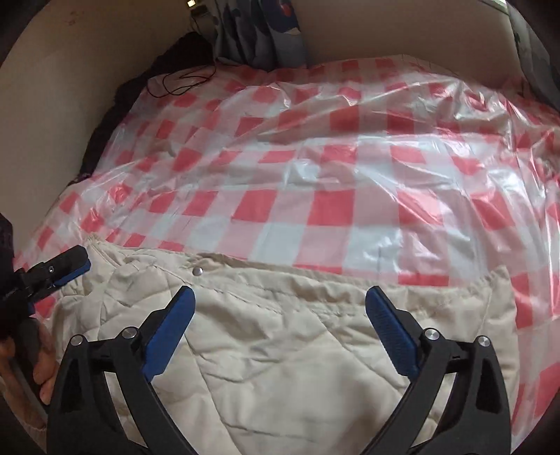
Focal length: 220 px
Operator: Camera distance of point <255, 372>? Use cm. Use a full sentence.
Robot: From the lens, point <255, 372> is about 13.8 cm away.
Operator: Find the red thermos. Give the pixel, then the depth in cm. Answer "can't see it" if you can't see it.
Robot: can't see it
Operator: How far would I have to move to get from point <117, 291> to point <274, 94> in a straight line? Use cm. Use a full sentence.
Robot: Point <117, 291> and point <274, 94> are 52.1 cm apart.
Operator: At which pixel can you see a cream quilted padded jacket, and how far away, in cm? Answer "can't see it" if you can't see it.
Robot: <298, 350>, 14.2 cm
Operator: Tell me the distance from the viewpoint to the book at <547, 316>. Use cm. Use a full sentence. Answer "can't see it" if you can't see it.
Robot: can't see it
